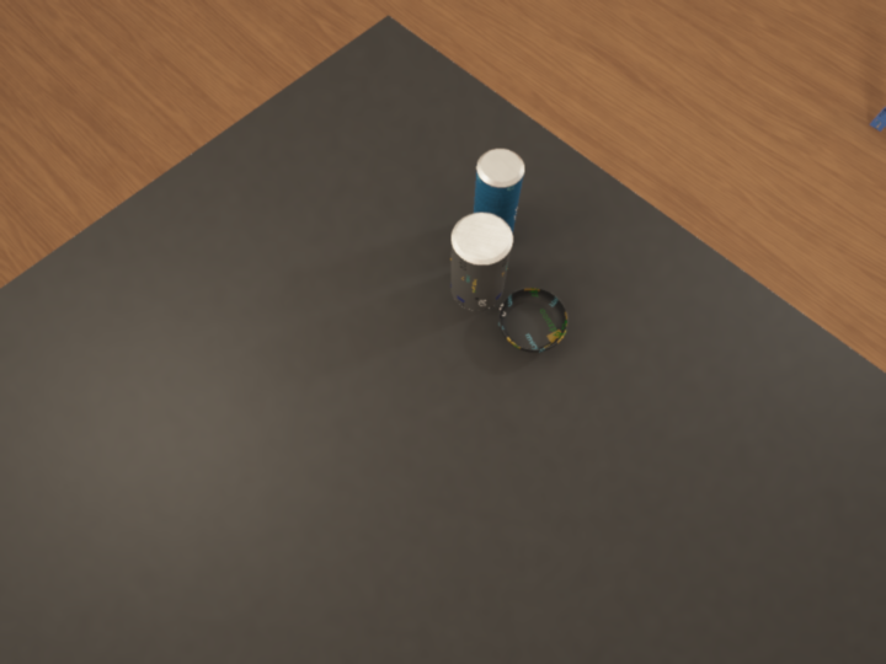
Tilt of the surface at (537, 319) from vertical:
90°
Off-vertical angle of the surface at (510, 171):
89°
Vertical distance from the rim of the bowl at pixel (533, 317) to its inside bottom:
2.1 cm
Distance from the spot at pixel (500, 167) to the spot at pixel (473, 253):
10.9 cm
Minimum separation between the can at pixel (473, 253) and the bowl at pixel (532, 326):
0.9 cm
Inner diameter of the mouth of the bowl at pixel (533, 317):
8.0 cm
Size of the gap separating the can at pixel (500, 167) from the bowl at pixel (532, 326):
7.6 cm
